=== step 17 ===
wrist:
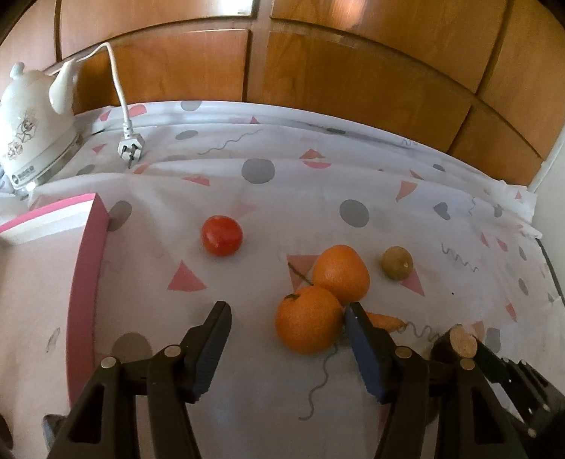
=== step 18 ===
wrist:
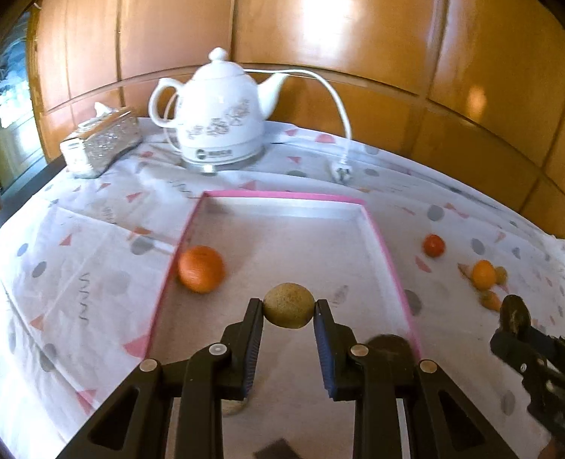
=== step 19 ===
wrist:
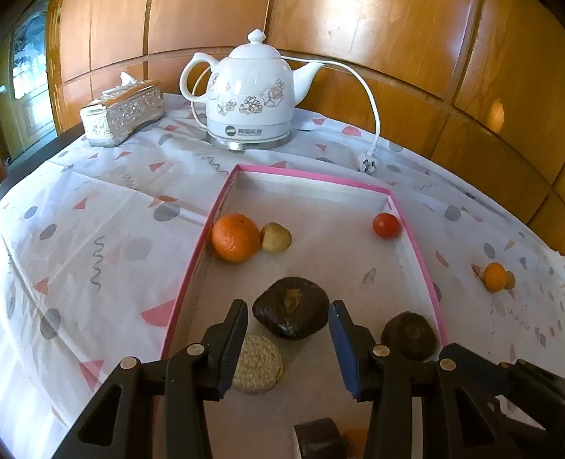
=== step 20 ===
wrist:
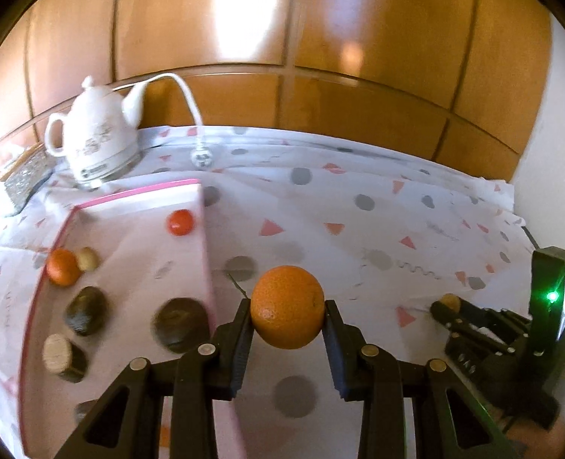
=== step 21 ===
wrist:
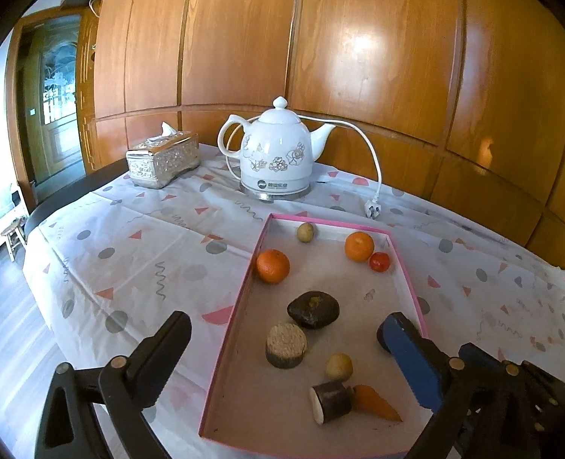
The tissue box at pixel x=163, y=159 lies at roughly 17.8 inches from the camera.
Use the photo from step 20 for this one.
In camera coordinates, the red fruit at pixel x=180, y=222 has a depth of 8.4 inches.
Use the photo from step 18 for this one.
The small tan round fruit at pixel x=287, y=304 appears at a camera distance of 4.3 inches.
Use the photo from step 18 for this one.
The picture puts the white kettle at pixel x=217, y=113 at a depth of 11.2 inches.
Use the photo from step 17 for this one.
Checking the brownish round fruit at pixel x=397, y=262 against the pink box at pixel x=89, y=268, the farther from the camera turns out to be the brownish round fruit.
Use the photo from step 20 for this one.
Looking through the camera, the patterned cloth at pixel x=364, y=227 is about 11.0 inches away.
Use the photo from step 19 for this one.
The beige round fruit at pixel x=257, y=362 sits 4.2 inches from the camera.
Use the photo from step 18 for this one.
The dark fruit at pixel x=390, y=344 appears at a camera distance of 5.3 inches.
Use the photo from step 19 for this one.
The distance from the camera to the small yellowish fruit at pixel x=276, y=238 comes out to 7.2 inches.
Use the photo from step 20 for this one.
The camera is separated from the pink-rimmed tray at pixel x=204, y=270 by 6.5 inches.
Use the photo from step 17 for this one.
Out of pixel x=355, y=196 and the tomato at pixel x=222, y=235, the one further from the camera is pixel x=355, y=196.
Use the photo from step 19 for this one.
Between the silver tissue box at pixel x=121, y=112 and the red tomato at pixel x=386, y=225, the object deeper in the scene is the silver tissue box.
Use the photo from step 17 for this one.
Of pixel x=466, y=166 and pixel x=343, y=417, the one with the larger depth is pixel x=466, y=166.
